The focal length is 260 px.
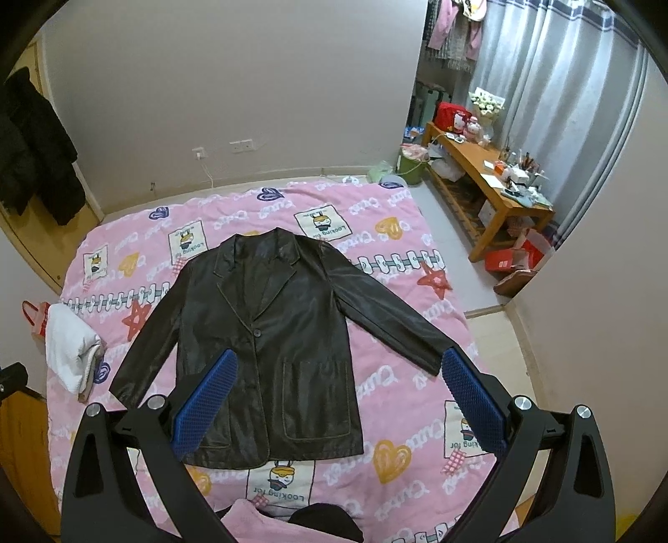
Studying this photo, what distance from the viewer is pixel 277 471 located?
0.534m

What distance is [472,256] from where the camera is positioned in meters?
1.515

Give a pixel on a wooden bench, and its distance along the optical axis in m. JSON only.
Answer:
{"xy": [489, 188], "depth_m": 1.221}

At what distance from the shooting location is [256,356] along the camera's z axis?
2.298ft

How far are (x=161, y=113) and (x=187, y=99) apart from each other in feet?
0.739

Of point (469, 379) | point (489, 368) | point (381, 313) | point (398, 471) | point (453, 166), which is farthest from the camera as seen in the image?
point (453, 166)

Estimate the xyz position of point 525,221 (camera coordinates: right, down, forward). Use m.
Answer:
(1.284, -0.395, 1.385)

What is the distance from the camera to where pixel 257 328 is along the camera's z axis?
29.18 inches

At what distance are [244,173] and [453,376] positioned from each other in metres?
2.084

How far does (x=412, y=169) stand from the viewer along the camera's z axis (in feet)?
5.876

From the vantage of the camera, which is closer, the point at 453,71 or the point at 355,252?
the point at 355,252

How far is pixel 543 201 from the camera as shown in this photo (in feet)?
3.833

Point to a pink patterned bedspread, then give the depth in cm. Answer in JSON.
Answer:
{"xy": [399, 289], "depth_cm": 85.1}

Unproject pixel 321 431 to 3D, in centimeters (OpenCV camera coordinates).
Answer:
(-4.0, 39.9, 59.9)

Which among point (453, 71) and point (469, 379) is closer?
point (469, 379)

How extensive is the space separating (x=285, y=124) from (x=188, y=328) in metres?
1.507

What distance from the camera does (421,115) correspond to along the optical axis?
7.024 feet

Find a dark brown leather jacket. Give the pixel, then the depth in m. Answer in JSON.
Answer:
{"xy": [272, 334], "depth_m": 0.739}

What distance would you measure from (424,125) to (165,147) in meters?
2.350

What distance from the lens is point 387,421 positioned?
2.051 feet

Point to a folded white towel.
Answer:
(69, 347)
